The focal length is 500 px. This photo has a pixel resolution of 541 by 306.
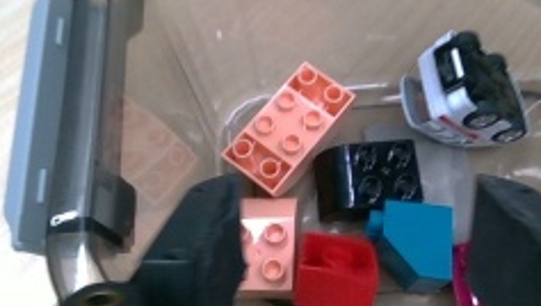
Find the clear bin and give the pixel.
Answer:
(115, 53)

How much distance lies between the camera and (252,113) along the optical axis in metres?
0.27

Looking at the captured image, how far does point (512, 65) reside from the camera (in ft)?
0.90

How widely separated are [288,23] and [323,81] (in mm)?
64

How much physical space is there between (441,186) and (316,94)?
7.8 cm

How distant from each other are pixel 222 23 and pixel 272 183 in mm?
115

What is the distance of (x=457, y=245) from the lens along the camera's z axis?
21.2 cm

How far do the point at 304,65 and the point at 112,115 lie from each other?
0.13m

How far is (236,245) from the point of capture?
0.09 meters

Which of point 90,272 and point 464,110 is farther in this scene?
point 464,110

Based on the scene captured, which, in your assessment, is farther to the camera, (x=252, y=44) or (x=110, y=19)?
(x=252, y=44)

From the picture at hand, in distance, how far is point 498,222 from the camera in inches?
3.49

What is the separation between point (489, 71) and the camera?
0.733 ft

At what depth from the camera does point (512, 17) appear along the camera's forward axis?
28.8 centimetres

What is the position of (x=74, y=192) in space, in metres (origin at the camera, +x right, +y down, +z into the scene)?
(-0.045, 0.009, 0.117)

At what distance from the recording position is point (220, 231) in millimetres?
84

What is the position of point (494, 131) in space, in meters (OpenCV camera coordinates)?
(0.104, -0.010, 0.222)

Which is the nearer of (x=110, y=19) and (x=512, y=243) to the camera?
(x=512, y=243)
